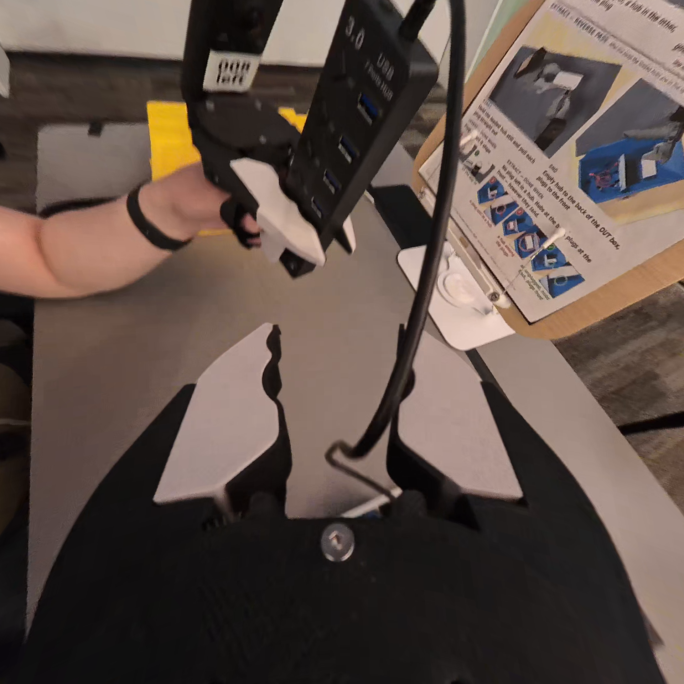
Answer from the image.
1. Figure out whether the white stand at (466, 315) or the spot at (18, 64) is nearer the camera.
the white stand at (466, 315)
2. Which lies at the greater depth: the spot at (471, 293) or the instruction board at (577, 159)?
the spot at (471, 293)
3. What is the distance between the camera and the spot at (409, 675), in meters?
0.037 m
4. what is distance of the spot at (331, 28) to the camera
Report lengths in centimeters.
227.5 cm
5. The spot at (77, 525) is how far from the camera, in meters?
0.056 m
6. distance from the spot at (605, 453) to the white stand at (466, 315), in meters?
0.291 m
